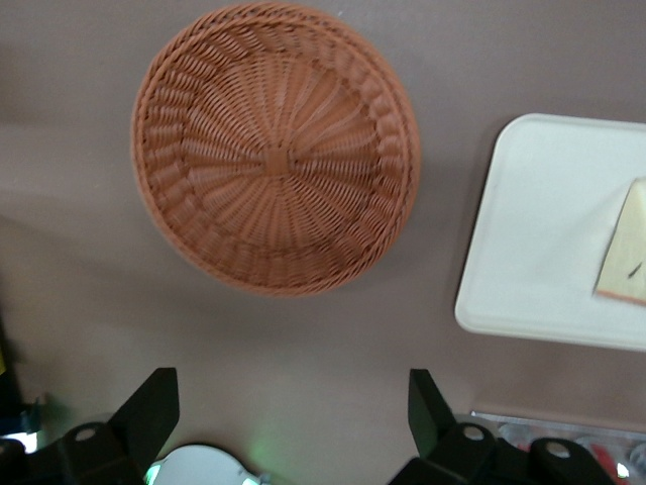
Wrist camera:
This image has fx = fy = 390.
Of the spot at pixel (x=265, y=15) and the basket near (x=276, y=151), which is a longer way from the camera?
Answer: The basket near (x=276, y=151), by depth.
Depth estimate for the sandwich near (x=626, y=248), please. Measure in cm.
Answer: The sandwich near (x=626, y=248) sits about 45.0 centimetres away.
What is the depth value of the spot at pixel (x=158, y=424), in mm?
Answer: Depth: 131 millimetres.
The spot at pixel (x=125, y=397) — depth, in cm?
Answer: Its depth is about 60.9 centimetres.
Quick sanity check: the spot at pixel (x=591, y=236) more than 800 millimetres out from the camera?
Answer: No
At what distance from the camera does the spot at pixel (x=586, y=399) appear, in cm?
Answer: About 54.5 centimetres from the camera.
